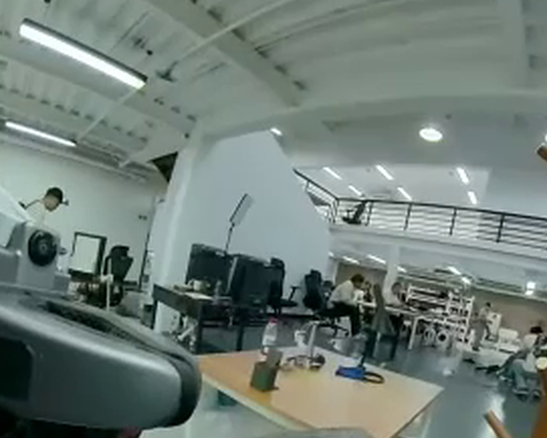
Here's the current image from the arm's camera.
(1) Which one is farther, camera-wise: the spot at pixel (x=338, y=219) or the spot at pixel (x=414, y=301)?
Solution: spot at pixel (x=338, y=219)
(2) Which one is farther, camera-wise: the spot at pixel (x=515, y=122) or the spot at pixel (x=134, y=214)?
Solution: spot at pixel (x=134, y=214)
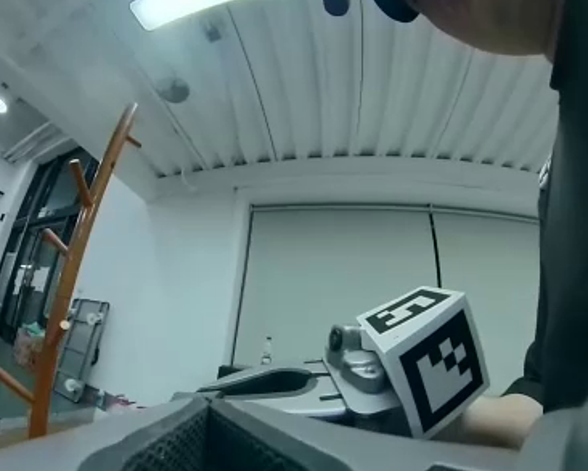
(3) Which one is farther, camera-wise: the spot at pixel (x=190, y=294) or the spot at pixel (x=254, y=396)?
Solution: spot at pixel (x=190, y=294)
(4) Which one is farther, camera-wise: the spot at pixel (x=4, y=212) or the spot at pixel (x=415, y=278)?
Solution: spot at pixel (x=4, y=212)
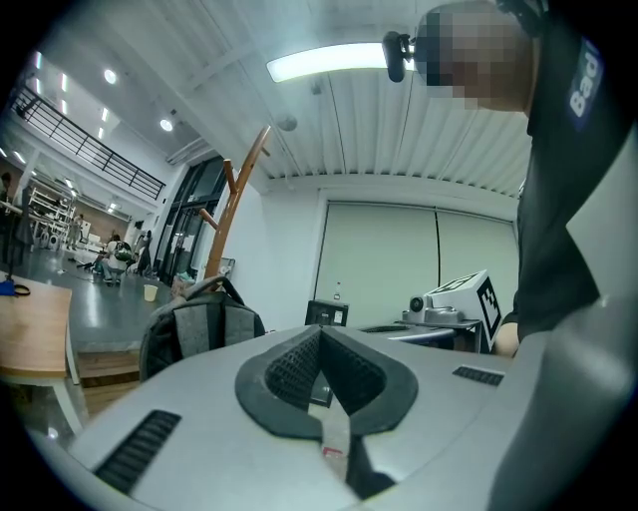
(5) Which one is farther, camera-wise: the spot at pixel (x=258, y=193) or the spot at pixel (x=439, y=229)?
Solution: spot at pixel (x=258, y=193)
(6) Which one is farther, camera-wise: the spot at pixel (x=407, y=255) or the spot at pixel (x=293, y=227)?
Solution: spot at pixel (x=293, y=227)
